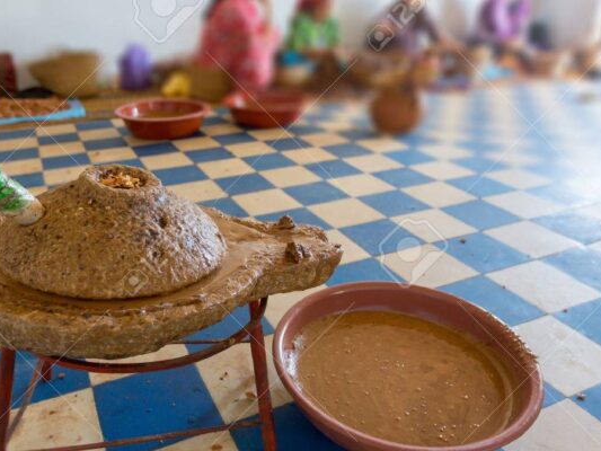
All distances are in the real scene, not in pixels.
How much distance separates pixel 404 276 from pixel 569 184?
64.5 inches

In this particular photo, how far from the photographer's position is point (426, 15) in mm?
1489

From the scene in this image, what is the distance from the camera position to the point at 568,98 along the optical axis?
1860 mm

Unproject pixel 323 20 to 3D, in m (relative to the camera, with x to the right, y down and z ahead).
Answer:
(0.07, -0.65, 1.54)

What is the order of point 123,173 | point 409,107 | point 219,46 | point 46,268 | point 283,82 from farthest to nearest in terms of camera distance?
point 219,46
point 283,82
point 409,107
point 123,173
point 46,268

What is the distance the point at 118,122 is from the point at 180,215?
3.26 meters

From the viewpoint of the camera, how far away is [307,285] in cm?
106

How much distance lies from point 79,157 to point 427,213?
227cm

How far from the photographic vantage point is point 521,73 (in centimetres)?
154

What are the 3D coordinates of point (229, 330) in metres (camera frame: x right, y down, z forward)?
(-0.25, 0.37, 1.70)

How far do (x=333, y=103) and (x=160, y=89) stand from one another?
2431 millimetres

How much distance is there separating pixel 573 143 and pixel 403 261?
3.28 feet

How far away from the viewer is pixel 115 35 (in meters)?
2.97

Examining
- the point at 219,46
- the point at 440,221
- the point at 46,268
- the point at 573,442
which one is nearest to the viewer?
the point at 46,268

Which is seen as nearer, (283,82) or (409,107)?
(409,107)

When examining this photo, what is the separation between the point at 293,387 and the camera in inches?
42.8

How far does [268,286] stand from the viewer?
101 centimetres

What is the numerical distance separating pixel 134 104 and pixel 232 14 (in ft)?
3.43

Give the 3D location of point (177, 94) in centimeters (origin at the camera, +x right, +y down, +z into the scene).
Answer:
(-103, -109, 401)

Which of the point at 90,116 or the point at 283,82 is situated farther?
the point at 90,116

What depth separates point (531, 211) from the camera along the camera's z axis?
2692 millimetres

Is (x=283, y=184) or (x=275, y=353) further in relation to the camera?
(x=283, y=184)

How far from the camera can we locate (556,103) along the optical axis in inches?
74.2
